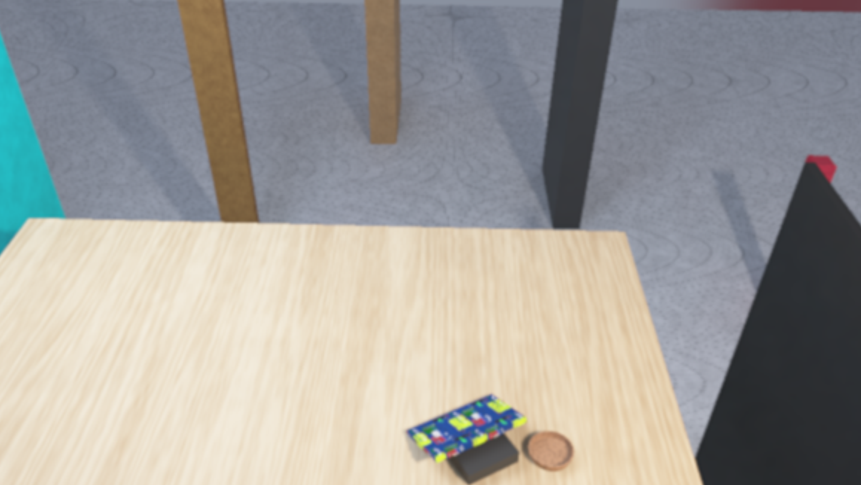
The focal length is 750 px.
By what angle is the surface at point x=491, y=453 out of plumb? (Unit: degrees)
90
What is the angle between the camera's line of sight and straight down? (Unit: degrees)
53
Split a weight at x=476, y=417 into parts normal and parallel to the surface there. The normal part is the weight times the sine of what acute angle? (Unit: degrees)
68
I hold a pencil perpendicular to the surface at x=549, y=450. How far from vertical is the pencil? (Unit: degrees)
0
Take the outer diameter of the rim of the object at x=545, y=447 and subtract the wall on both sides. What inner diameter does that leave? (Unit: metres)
0.060
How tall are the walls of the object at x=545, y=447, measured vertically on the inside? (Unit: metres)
0.010
